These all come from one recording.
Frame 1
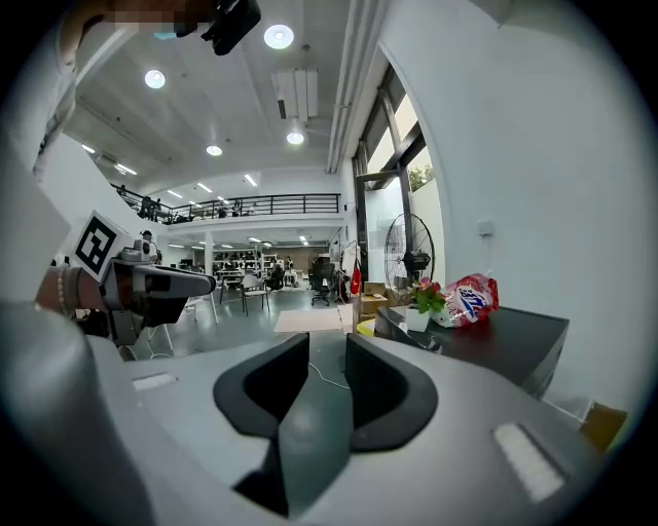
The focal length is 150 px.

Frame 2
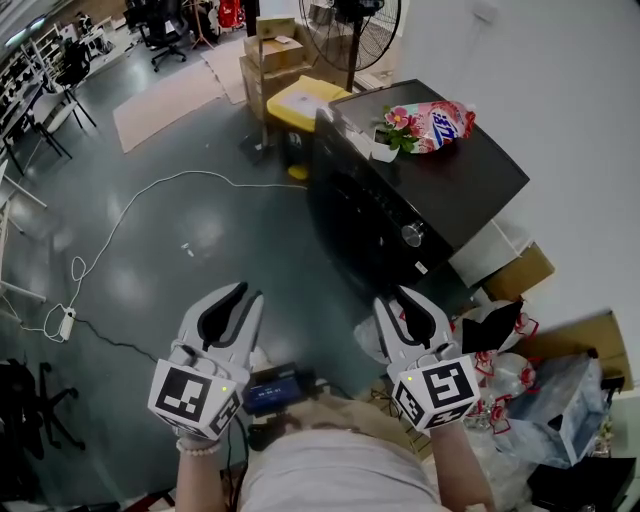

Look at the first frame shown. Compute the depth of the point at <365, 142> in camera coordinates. ~3.55 m
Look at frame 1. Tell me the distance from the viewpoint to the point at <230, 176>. ~4.97 m
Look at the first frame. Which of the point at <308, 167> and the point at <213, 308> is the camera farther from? the point at <308, 167>
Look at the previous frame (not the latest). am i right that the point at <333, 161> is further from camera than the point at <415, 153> yes
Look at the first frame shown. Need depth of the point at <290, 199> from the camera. ~5.41 m
